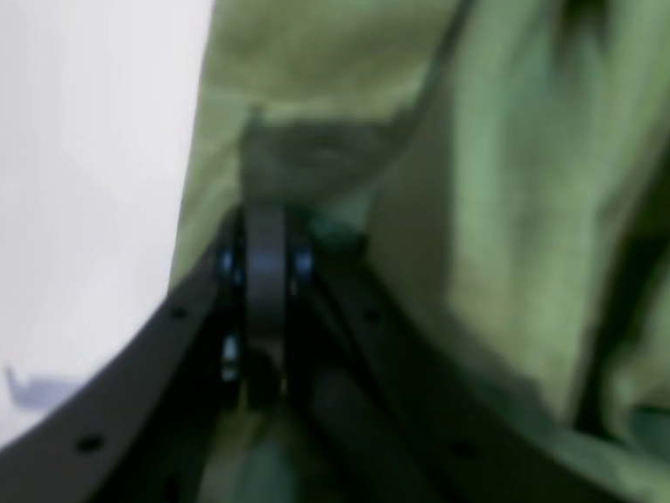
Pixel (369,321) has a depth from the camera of 8.3cm.
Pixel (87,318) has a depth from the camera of 11.2cm.
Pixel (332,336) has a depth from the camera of 8.2cm.
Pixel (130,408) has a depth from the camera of 5.9cm.
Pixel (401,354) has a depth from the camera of 7.6cm.
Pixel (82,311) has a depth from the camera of 11.2cm.
